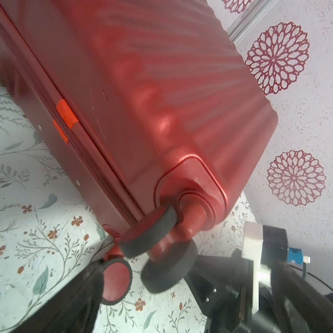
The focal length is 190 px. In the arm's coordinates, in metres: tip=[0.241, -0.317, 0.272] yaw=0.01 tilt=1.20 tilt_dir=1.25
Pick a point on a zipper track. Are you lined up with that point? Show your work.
Zipper track: pixel (95, 170)
Going straight down, the gripper lands at: (71, 291)
Gap right in the picture ≈ -0.040 m (as if seen from straight overhead; perspective puts the point's pixel right of the landing spot)
Gap up in the picture ≈ 0.099 m
Picture right, in the arm's axes = (cos(yaw), sin(yaw)) = (cos(0.01), sin(0.01)) = (1.000, 0.010)
Picture up, in the arm's axes = (-sin(yaw), cos(yaw)) = (-0.010, 1.000)
Move = gap right × picture right + gap up × picture up = -0.040 × (1.000, 0.010) + 0.099 × (-0.010, 1.000) = (-0.041, 0.099) m
Goal = tip + move = (0.241, -0.317) + (-0.041, 0.099) = (0.200, -0.218) m
Length of the move = √((-0.041)² + 0.099²) = 0.107 m
Lined up (within 0.02 m)? 0.107 ≥ 0.02, so no
